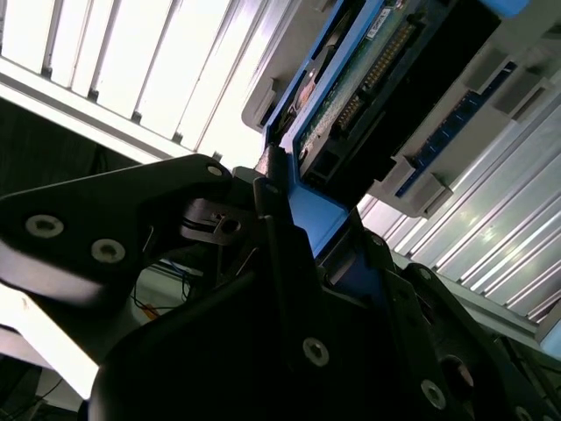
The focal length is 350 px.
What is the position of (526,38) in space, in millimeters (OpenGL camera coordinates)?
(106, 73, -147)

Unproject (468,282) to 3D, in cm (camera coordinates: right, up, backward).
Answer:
(22.6, -8.9, -41.1)

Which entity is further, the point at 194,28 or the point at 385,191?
the point at 385,191

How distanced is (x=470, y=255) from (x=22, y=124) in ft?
4.565

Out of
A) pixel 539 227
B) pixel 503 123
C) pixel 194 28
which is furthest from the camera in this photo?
pixel 539 227

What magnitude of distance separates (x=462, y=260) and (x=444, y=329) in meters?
0.336

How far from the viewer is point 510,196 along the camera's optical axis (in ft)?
1.144

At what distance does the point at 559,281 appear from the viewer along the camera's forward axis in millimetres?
410

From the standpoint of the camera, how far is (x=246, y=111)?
0.988ft

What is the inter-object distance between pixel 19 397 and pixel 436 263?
2.000m

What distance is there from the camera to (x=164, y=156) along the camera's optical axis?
333 mm

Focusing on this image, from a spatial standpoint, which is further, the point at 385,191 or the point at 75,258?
the point at 385,191

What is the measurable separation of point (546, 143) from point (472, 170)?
68mm

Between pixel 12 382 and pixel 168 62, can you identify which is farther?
pixel 12 382

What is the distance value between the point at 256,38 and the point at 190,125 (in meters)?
0.096

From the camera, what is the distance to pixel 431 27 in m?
0.100

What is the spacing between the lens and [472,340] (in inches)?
3.75

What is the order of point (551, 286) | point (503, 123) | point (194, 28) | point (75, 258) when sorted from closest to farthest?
point (75, 258), point (194, 28), point (503, 123), point (551, 286)

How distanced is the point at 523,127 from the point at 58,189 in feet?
1.195

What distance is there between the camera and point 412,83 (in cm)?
10.8

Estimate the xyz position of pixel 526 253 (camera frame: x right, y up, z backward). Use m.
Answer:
(0.279, -0.051, -0.388)

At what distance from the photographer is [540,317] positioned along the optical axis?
44.3 cm

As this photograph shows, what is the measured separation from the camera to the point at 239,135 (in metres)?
0.321
